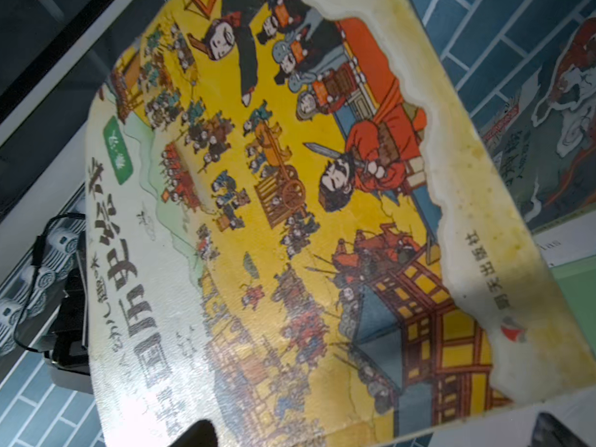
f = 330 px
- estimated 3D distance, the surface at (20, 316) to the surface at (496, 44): 948 millimetres
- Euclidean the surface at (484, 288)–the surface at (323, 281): 60 millimetres
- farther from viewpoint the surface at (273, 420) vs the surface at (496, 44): the surface at (496, 44)
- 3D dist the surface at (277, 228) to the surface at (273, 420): 73 millimetres
